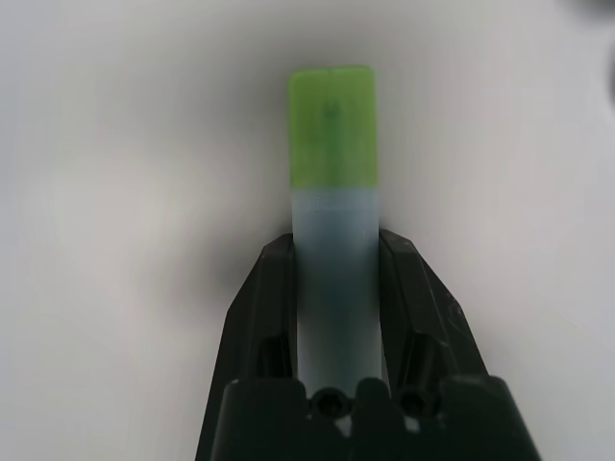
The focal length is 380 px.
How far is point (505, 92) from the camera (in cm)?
12.3
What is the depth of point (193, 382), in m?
0.14
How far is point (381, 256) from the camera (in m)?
0.11
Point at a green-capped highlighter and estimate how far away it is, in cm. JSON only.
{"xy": [332, 117], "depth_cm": 10.4}
